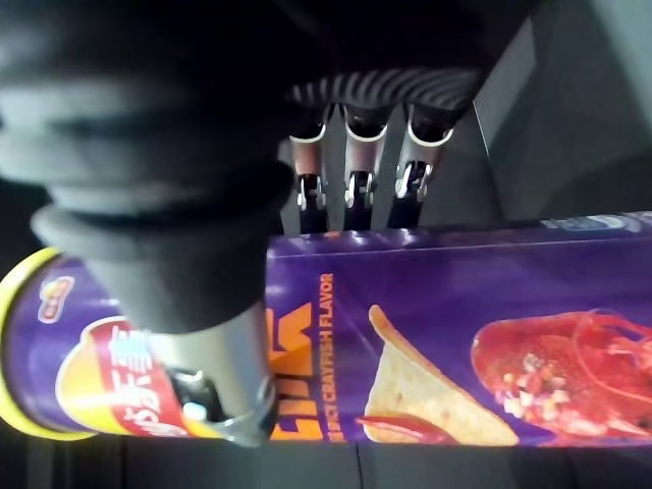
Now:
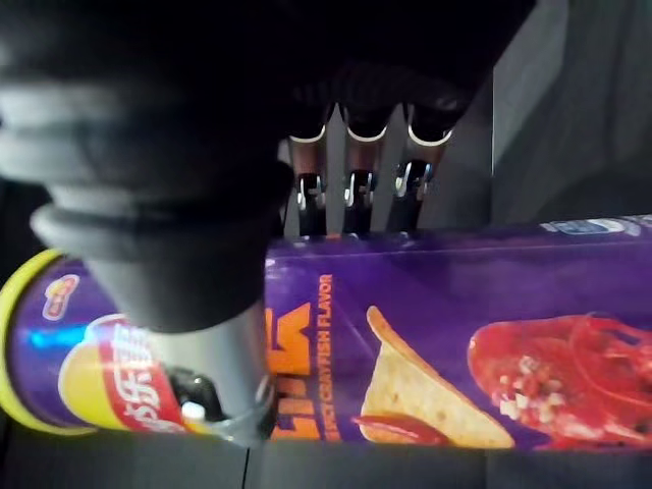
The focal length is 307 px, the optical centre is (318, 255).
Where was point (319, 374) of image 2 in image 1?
moved
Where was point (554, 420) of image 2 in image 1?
moved
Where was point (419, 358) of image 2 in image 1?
moved
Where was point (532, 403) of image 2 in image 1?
moved
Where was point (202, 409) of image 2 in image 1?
on the gripper
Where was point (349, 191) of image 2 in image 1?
on the gripper
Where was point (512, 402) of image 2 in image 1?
moved
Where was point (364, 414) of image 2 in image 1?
moved
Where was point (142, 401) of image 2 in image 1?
moved
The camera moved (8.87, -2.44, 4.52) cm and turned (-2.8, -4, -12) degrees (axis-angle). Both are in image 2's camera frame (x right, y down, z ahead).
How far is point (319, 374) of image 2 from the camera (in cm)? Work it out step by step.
Match in image 1: it moved, so can't triangulate
Depth by eye ≈ 9.1 cm
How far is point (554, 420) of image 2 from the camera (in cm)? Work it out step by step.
Match in image 1: it moved, so can't triangulate
Depth by eye ≈ 8.2 cm
